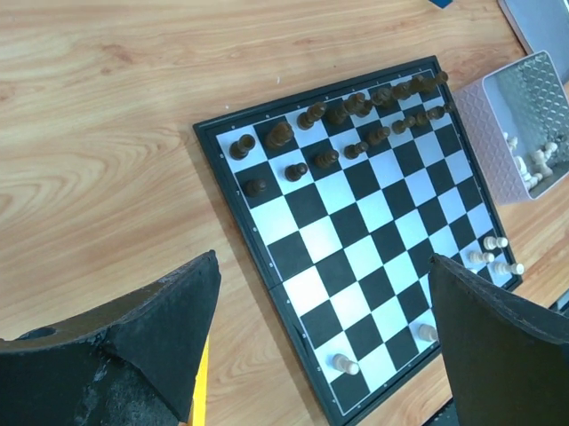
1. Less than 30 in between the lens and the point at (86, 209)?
Yes
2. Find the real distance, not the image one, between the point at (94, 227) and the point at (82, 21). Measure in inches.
6.8
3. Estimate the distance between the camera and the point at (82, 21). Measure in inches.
13.3
